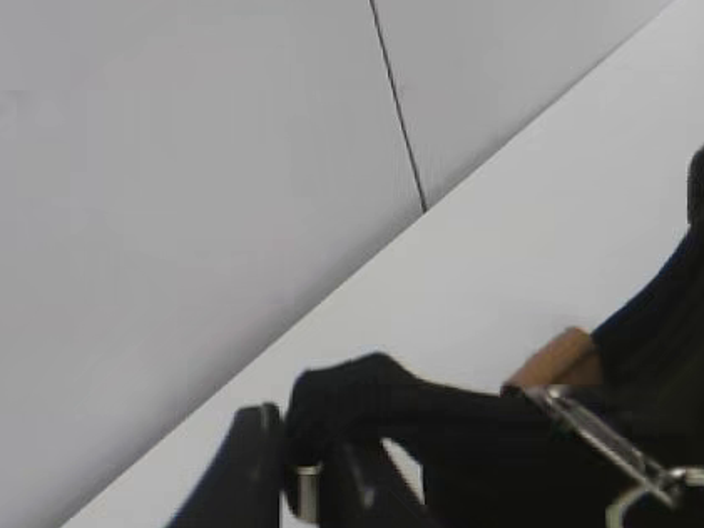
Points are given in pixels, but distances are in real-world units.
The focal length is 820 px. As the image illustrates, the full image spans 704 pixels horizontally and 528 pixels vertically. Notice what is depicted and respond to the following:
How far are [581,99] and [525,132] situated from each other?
0.209 feet

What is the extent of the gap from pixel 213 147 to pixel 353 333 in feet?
0.525

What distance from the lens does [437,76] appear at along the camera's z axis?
2.129ft

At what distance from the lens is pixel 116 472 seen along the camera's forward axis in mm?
543

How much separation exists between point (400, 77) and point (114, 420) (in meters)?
0.323

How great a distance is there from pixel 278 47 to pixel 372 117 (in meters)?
0.105

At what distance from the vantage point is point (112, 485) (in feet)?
1.680

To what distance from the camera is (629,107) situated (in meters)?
0.709

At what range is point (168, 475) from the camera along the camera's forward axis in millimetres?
508

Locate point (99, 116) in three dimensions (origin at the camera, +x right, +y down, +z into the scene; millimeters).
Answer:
(-146, -86, 465)

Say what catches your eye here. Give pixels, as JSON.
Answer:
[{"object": "zipper", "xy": [646, 487]}]

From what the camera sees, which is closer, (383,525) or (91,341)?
(383,525)

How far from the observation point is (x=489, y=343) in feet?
1.734

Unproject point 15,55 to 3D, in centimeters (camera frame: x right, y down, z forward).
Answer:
(-17.8, -11.0, 42.3)

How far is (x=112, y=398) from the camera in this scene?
1.722 ft

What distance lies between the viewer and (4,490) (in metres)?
0.489

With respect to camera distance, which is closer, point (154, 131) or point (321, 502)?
point (321, 502)
